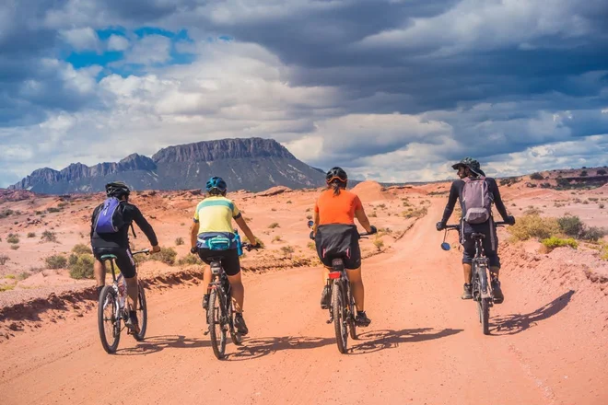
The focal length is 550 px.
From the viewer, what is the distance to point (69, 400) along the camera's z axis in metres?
6.04

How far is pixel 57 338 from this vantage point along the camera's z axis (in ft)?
28.7

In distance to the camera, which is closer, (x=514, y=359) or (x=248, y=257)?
(x=514, y=359)

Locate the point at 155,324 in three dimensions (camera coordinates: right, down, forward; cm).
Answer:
(-261, 214, 969)

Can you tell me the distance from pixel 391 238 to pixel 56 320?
25.6 meters

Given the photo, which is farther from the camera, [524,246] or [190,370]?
[524,246]

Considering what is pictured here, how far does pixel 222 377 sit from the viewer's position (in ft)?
21.6

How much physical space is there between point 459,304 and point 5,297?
329 inches

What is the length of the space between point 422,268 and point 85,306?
9.69m

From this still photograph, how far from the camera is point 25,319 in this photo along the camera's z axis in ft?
30.7

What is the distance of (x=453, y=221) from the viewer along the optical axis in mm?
40031

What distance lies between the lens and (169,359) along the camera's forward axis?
7.45 m

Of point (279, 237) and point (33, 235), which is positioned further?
point (33, 235)

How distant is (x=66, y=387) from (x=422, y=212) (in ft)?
172

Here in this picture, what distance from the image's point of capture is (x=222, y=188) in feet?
25.3

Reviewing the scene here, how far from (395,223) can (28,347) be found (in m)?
41.5

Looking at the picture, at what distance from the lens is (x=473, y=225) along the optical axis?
8.20m

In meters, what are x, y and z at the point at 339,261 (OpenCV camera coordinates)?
(0.46, 0.78, 7.20)

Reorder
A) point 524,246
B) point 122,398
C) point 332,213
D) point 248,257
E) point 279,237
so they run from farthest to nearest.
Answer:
point 279,237, point 248,257, point 524,246, point 332,213, point 122,398

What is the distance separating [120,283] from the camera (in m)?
8.07

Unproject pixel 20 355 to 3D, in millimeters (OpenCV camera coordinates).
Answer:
(-4005, 2169, 7805)

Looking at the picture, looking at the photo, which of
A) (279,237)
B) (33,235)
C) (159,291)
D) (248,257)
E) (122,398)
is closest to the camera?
(122,398)

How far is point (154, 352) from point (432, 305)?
5292 millimetres
